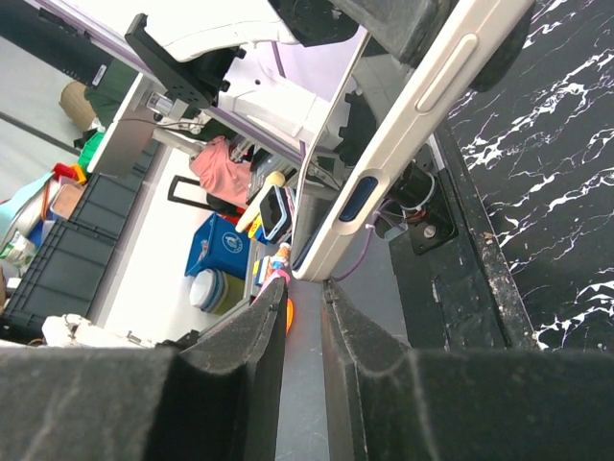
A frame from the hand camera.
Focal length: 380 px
* **camera depth of point <31, 207>:** 210 cm.
* **sensor-to-point <182, 317> distance:** 237 cm.
* **point-to-point distance point <494, 417>–point <31, 207>:** 260 cm.
* **viewer distance to point <322, 387>:** 58 cm.
* **point <577, 130> z-depth:** 43 cm.
* **direct distance point <182, 317>–point <197, 114>:** 146 cm.
